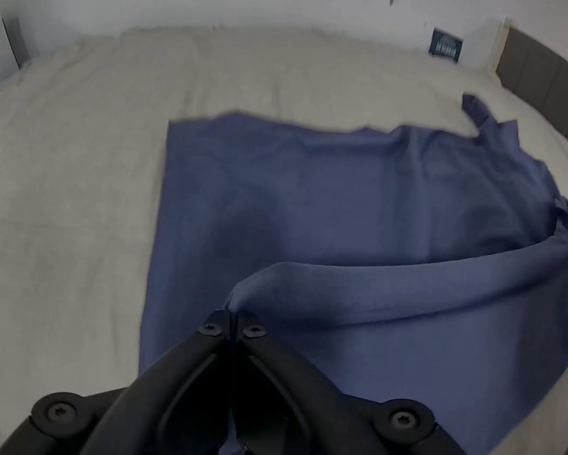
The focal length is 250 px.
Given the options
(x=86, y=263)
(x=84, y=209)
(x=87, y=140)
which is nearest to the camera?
(x=86, y=263)

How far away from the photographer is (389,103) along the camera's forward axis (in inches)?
12.02

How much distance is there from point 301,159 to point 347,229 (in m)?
0.070

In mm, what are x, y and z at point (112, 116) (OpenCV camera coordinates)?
(-196, -128, 220)

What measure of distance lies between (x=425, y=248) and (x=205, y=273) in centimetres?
16.3

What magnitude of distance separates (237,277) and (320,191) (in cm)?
9.1

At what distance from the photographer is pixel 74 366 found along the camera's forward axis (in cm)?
9.3

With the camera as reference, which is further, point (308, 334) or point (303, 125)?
point (303, 125)

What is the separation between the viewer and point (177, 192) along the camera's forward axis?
6.65 inches

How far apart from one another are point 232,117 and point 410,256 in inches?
7.68

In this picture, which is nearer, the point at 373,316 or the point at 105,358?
the point at 105,358

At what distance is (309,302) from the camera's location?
0.139m

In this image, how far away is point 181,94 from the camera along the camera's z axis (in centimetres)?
25.5

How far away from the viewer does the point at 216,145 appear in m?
0.195

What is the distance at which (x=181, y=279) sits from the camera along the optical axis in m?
0.137

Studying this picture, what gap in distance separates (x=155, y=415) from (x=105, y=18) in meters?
1.161

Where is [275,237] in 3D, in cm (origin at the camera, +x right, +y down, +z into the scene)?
(-0.6, 0.6, 16.4)

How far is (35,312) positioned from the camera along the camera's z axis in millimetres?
101

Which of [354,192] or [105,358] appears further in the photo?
[354,192]

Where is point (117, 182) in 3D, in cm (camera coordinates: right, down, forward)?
(-13.5, -3.6, 16.9)

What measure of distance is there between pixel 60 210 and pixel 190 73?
10.67 inches

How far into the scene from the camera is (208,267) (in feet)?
0.476

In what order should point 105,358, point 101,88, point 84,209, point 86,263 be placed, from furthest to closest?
point 101,88, point 84,209, point 86,263, point 105,358
